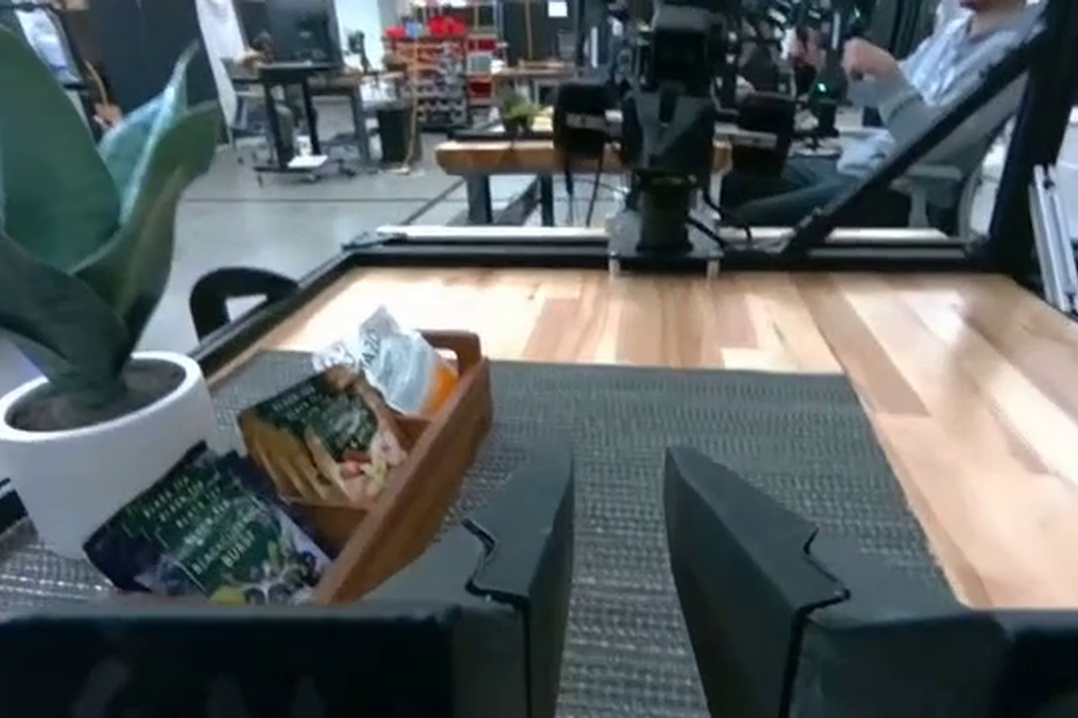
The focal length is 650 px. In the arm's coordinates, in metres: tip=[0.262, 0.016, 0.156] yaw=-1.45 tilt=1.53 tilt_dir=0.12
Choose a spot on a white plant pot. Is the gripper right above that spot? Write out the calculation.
White plant pot: at (82, 469)
Spot straight below the gripper: below the picture
Error right in the picture ≈ -0.249 m
Error up in the picture ≈ 0.168 m
Picture right, in the arm's axes = (cos(yaw), sin(yaw)) = (cos(-1.45), sin(-1.45)) = (0.121, -0.993)
Picture up, in the arm's axes = (-sin(yaw), cos(yaw)) = (0.993, 0.121)
Move = error right × picture right + error up × picture up = -0.249 × (0.121, -0.993) + 0.168 × (0.993, 0.121) = (0.137, 0.268) m
New position = tip + move = (0.262, 0.016) + (0.137, 0.268) = (0.399, 0.284) m
Length of the move = √(0.137² + 0.268²) = 0.301 m
Lined up (within 0.02 m)? 0.301 ≥ 0.02, so no
